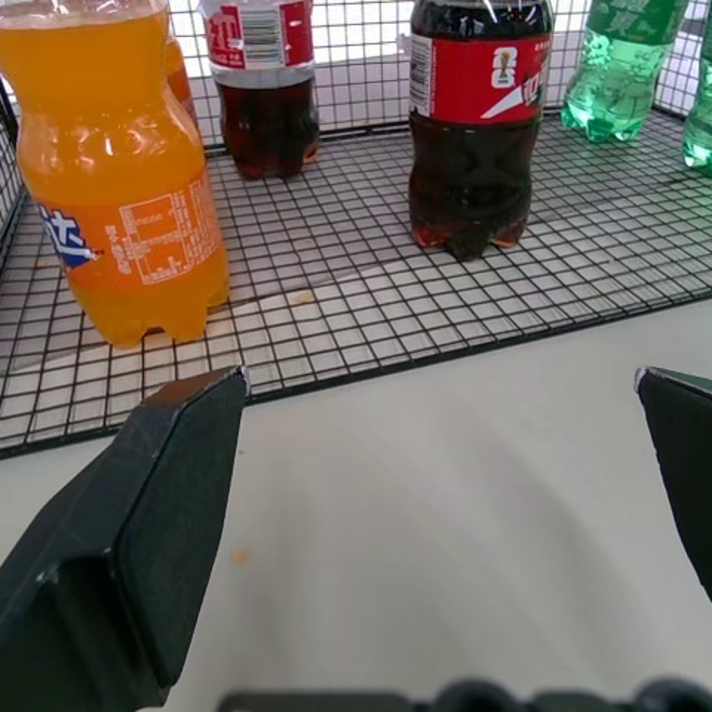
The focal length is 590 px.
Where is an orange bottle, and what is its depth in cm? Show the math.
Position in the image: (107, 178)
Opposite edges: (26, 184), (199, 137)
Apparent span = √((199 - 26)² + (184 - 137)²) = 179 px
Real span ≈ 6.0 cm
Depth = focal length · real span / apparent span = 590 · 6.0 / 179 = 19.8 cm
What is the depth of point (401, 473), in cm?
19.1
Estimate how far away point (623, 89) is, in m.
0.391
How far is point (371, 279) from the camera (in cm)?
28.0
